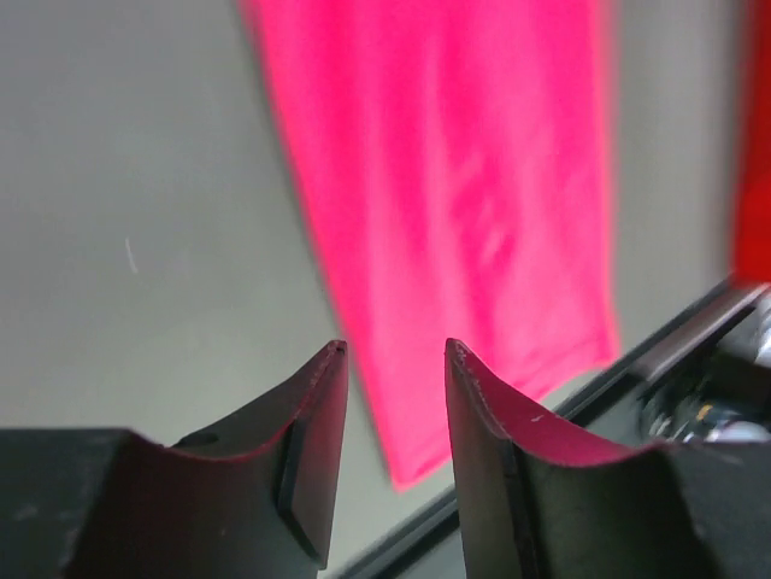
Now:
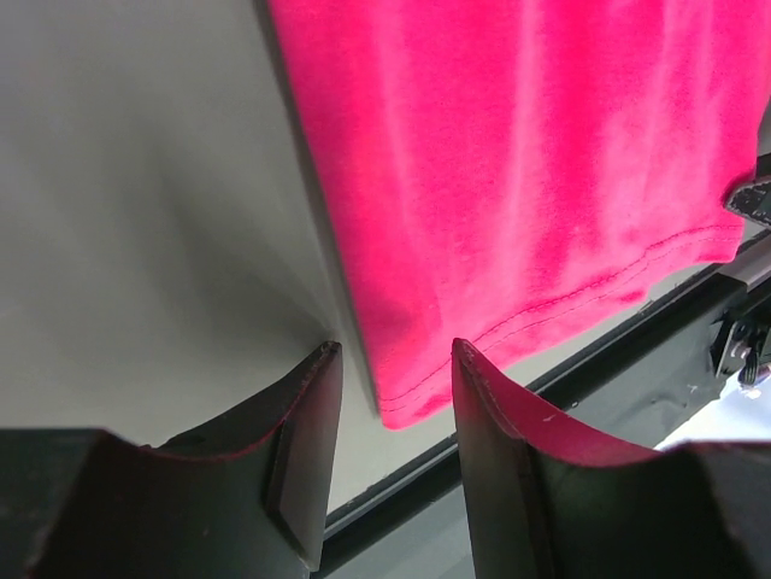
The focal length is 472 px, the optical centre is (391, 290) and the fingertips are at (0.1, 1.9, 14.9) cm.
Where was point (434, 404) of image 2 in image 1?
[428, 466]
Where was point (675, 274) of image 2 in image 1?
[577, 376]
